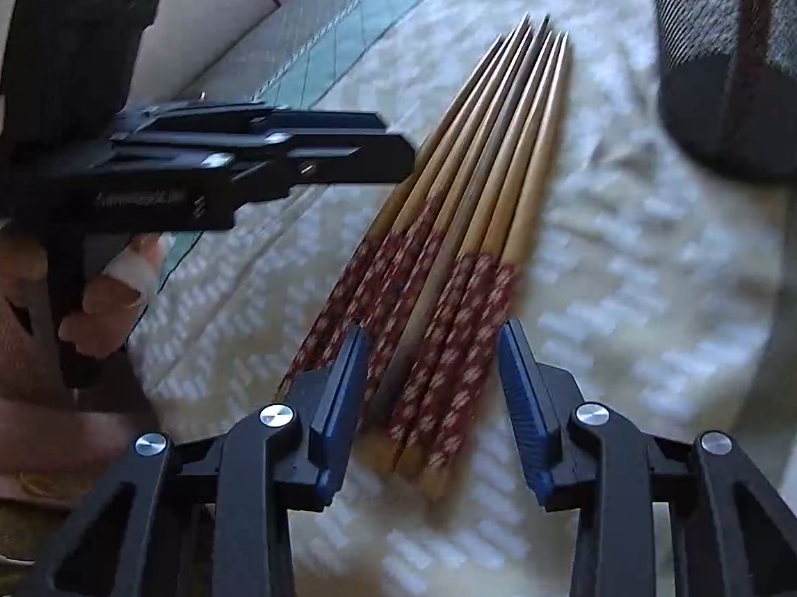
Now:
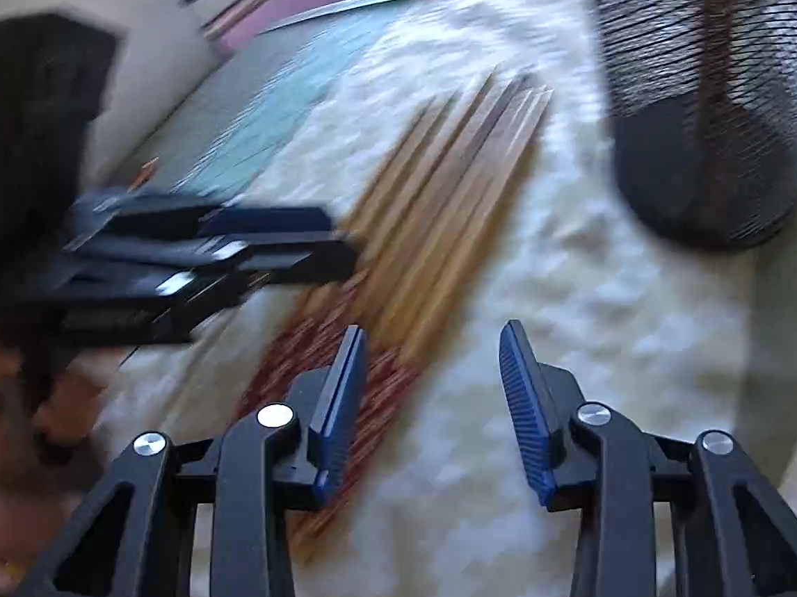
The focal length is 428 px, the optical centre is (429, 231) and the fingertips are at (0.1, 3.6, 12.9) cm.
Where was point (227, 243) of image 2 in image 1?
[276, 134]
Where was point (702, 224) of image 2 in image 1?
[740, 158]
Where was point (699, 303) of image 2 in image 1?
[738, 223]
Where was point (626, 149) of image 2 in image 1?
[672, 89]
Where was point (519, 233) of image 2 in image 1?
[576, 154]
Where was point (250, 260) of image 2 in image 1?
[300, 149]
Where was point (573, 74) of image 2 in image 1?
[624, 27]
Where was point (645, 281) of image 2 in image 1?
[688, 200]
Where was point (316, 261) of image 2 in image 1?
[370, 156]
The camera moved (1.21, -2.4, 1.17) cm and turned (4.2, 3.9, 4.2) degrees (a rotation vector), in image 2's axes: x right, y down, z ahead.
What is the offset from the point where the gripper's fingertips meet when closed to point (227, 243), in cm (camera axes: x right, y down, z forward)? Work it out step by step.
Match in image 1: (276, 134)
Lens distortion: too large to triangulate
Depth by eye: about 13.0 cm
Right of the camera: about -6.7 cm
Down from the camera: about 0.4 cm
From the fingertips = (right, down, depth) - fingertips = (-6.7, 0.4, 13.0) - (0.1, 3.6, 12.9) = (-6.8, -3.2, 0.1) cm
Would closing now pinch that exact spot? no
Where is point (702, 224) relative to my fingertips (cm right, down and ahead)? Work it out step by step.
Match in image 1: (740, 158)
Lens distortion: too large to triangulate
Depth by eye: about 12.1 cm
Right of the camera: about 9.1 cm
Down from the camera: about -0.2 cm
From the fingertips = (right, down, depth) - fingertips = (9.1, -0.2, 12.1) - (0.1, 3.6, 12.9) = (9.0, -3.8, -0.8) cm
Would closing now pinch that exact spot? no
